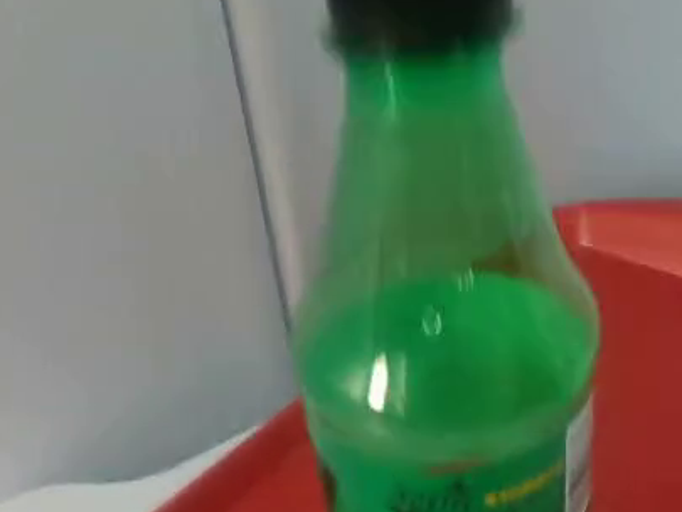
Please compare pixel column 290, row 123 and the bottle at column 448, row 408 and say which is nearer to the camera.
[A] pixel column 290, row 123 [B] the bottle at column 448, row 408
B
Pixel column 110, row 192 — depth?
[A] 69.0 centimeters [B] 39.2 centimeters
B
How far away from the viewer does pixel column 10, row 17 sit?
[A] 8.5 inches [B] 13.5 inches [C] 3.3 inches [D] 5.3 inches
B
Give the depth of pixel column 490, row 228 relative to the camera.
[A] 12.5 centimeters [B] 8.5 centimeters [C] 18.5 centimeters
C
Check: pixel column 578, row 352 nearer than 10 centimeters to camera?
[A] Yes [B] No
B
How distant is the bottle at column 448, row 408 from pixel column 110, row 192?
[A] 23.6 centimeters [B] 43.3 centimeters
A
